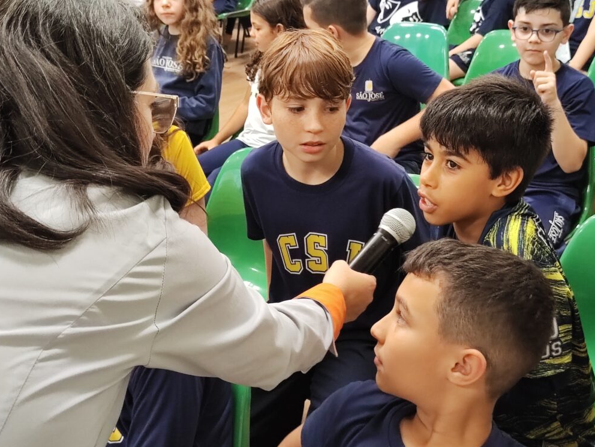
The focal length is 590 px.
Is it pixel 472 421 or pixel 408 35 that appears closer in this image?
pixel 472 421

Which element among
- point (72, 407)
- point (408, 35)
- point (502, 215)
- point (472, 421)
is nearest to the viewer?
point (72, 407)

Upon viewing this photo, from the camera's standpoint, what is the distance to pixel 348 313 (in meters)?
1.10

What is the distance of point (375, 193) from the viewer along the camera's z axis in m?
1.30

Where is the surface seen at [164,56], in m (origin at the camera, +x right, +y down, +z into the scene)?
(-0.59, -0.74, 2.60)

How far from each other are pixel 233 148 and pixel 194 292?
1864 mm

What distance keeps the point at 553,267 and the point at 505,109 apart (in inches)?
13.7

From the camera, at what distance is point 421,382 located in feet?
2.90

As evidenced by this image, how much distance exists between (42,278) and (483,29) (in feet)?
10.8

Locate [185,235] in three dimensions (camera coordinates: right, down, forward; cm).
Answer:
(-14, 1, 74)

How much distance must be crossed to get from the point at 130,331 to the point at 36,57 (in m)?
0.35

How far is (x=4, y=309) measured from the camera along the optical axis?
0.66 m

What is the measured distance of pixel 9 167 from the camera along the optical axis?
71 cm

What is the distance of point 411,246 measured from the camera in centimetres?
131

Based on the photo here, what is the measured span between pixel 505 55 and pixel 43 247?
96.1 inches

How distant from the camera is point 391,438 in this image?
0.89 meters

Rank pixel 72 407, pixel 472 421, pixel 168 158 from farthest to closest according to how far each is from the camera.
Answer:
pixel 168 158
pixel 472 421
pixel 72 407

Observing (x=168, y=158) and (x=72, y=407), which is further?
(x=168, y=158)

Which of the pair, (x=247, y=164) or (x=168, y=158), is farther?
(x=168, y=158)

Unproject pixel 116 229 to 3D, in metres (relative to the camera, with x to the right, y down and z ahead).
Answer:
(-0.22, 0.01, 0.70)

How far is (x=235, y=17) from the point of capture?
486cm

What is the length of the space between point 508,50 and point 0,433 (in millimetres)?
2564

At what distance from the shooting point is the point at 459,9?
3.80m
